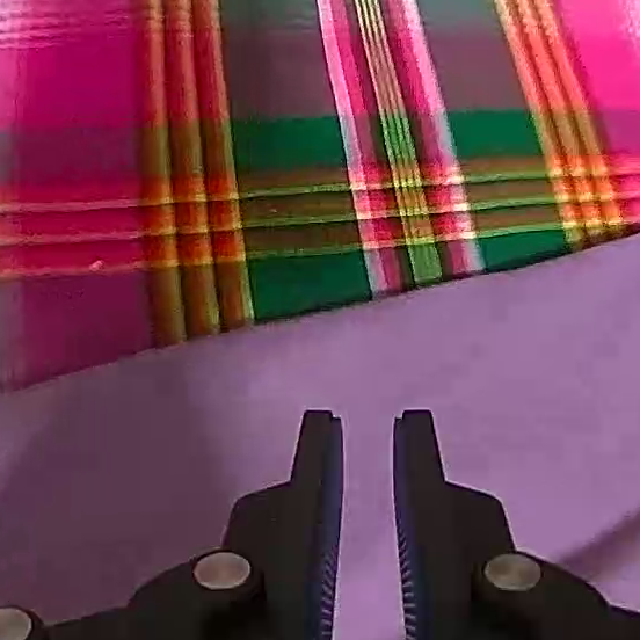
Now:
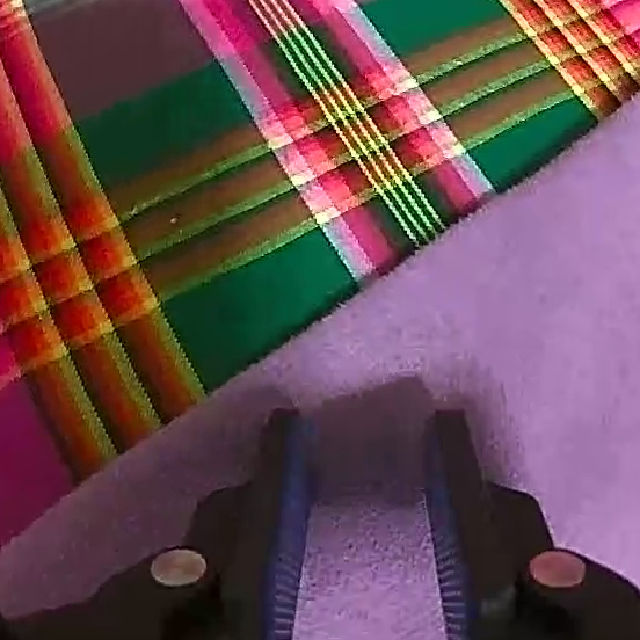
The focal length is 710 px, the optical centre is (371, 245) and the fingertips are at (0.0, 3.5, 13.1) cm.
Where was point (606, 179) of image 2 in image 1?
[557, 289]
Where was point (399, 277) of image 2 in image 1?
[401, 301]
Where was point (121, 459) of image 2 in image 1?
[188, 343]
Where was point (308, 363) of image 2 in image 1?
[325, 327]
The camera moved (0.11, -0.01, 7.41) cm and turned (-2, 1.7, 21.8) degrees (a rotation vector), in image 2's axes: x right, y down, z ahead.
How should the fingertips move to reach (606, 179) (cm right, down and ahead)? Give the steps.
Same point in image 1: (557, 289)
Lens distortion: small
Without the rotation = (557, 289) rotated by (2, -1.7, -21.8) degrees = (534, 197)
Shift in x = 534 − 606 = -72 px
Pixels from centre = 534 − 371 = 163 px
Depth = (focal length × move right − pixels from centre × move ahead) / shift = (710 × 0.11 − 163 × 7.41) / (-72) = (78.1 − 1207.83) / (-72) = -1129.73 / (-72) = 15.7 cm
Right of the camera ≈ 5.4 cm
Down from the camera ≈ -1.5 cm
From the fingertips = (right, down, depth) − fingertips = (5.4, -1.5, 15.7) − (0.0, 3.5, 13.1) = (5.4, -5.0, 2.6) cm
Between the fingers? no
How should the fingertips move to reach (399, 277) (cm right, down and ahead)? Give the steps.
Same point in image 1: (401, 301)
Lens distortion: small
Without the rotation = (401, 301) rotated by (2, -1.7, -21.8) degrees = (394, 266)
Shift in y = 266 − 277 = -11 px
Pixels from centre = 266 − 245 = 21 px
Depth = (focal length × move down − pixels from centre × move ahead) / shift = (710 × (-0.01) − 21 × 7.41) / (-11) = (-7.1 − 155.61) / (-11) = -162.71 / (-11) = 14.8 cm
Right of the camera = (x − centre x) × depth / focal length = (399 − 371) × 14.8 / 710 = 0.6 cm
Down from the camera = (y − centre y) × depth / focal length = (277 − 245) × 14.8 / 710 = 0.7 cm
From the fingertips = (right, down, depth) − fingertips = (0.6, 0.7, 14.8) − (0.0, 3.5, 13.1) = (0.6, -2.8, 1.7) cm
Between the fingers? no
